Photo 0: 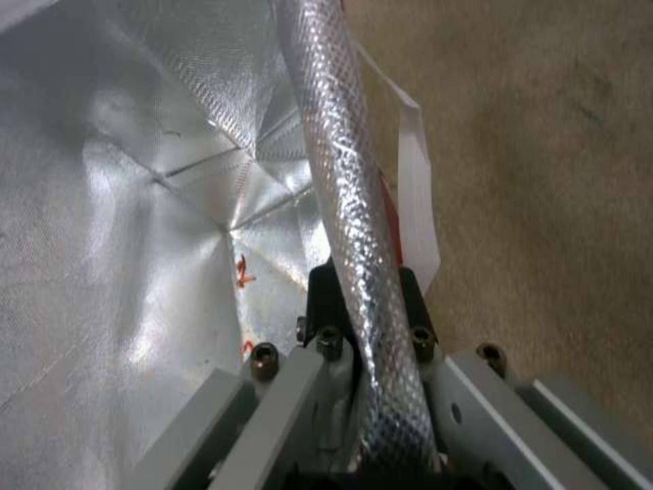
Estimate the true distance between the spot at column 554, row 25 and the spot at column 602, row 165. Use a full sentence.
The spot at column 554, row 25 and the spot at column 602, row 165 sit about 25.1 cm from each other.
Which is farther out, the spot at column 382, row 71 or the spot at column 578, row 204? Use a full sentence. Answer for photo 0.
Of the spot at column 382, row 71 and the spot at column 578, row 204, the more distant from the viewpoint is the spot at column 382, row 71.
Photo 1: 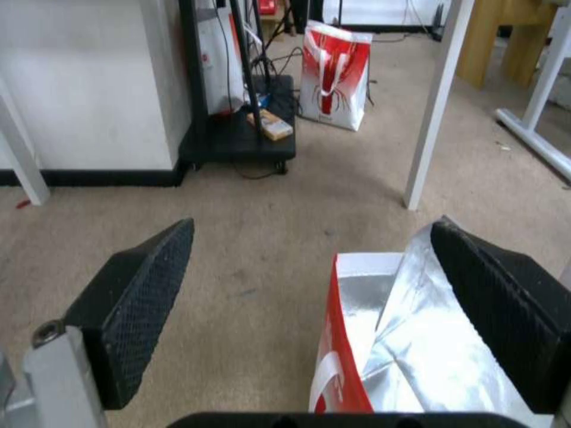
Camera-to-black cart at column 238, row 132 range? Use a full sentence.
The black cart at column 238, row 132 has a depth from the camera of 109.9 cm.
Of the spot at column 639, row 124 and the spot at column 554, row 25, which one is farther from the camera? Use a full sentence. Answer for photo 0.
Checking the spot at column 554, row 25 against the spot at column 639, row 124, the farther from the camera turns out to be the spot at column 554, row 25.
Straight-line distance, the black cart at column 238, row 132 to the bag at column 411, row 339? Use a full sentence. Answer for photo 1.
Between the black cart at column 238, row 132 and the bag at column 411, row 339, the distance is 82.0 cm.
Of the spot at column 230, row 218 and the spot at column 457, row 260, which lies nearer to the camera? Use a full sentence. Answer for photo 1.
Looking at the spot at column 230, row 218 and the spot at column 457, row 260, the camera sits closer to the spot at column 457, row 260.
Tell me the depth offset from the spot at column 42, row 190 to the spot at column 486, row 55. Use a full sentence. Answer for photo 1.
The spot at column 486, row 55 sits deeper in the scene than the spot at column 42, row 190, by 77.7 cm.
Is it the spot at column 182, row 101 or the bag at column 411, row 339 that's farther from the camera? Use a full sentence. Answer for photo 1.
Between the spot at column 182, row 101 and the bag at column 411, row 339, the greater distance from the camera belongs to the spot at column 182, row 101.
